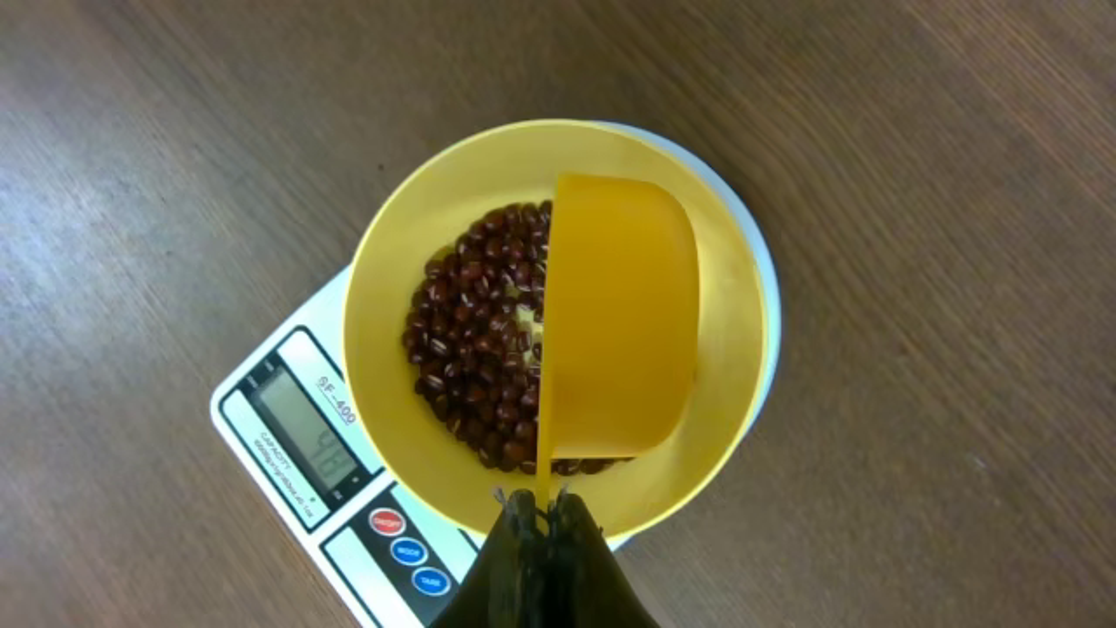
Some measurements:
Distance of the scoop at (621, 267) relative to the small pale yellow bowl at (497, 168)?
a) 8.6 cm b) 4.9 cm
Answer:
a
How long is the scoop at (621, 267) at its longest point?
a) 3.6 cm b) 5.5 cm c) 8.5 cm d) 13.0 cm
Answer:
b
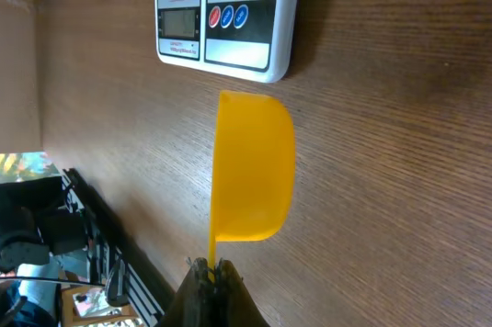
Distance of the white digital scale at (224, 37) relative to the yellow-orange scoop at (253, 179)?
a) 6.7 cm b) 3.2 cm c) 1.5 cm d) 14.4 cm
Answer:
d
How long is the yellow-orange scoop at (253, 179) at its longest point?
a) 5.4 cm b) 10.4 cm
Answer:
a
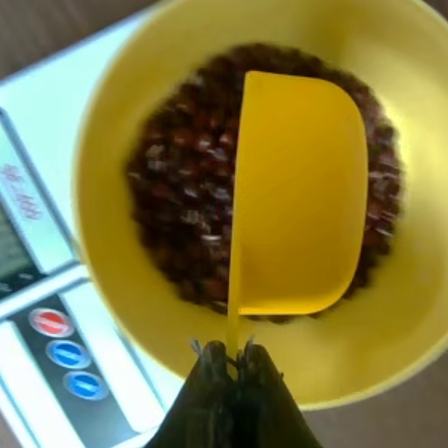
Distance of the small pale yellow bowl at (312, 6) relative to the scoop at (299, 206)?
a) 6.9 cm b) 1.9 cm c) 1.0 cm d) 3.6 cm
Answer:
a
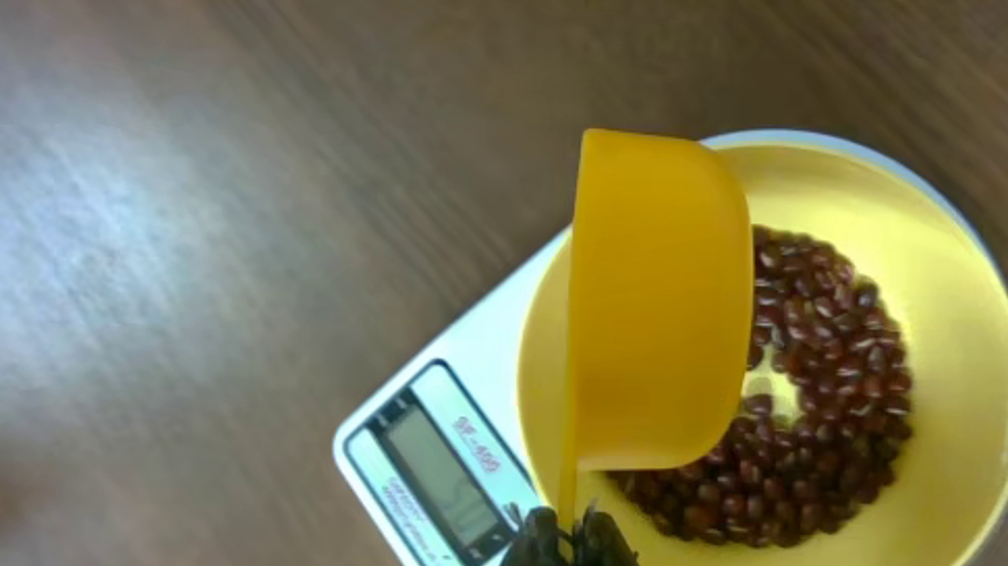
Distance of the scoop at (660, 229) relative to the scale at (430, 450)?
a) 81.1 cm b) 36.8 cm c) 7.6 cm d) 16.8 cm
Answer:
d
